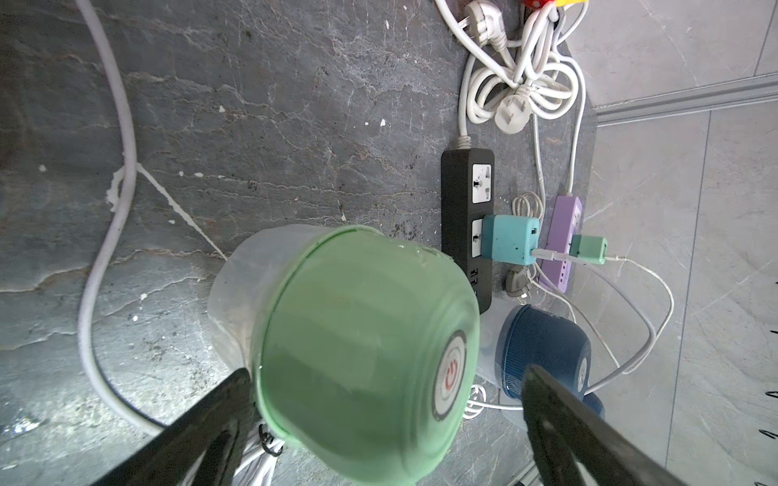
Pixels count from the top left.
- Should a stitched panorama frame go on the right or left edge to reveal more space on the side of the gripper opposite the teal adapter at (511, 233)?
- left
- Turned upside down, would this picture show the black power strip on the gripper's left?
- yes
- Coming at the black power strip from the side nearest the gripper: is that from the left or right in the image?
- left
